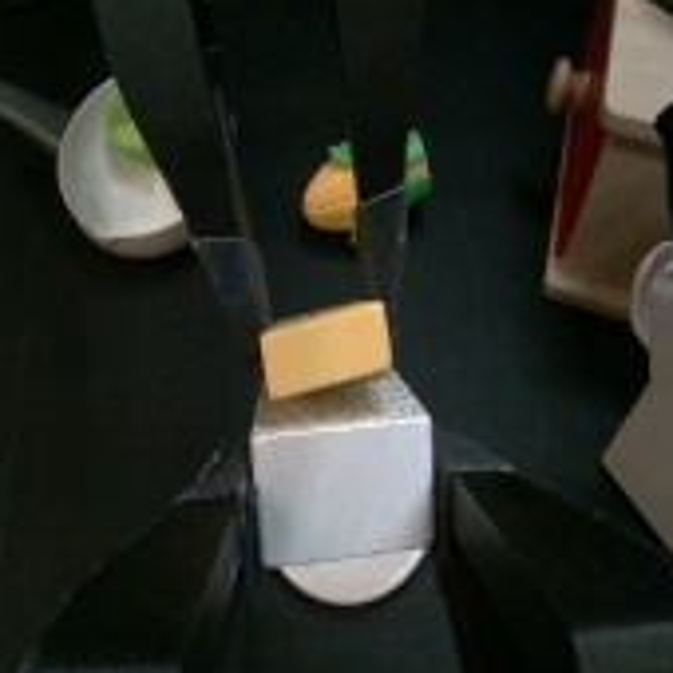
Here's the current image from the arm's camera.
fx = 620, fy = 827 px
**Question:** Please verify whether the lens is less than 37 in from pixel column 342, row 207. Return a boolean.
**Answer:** True

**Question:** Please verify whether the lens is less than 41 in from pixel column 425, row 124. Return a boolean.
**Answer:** True

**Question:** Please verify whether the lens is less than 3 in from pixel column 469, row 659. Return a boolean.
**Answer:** False

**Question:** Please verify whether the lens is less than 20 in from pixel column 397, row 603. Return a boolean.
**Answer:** True

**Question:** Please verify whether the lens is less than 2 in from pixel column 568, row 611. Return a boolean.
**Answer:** False

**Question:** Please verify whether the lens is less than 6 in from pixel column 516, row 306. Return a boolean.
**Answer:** False

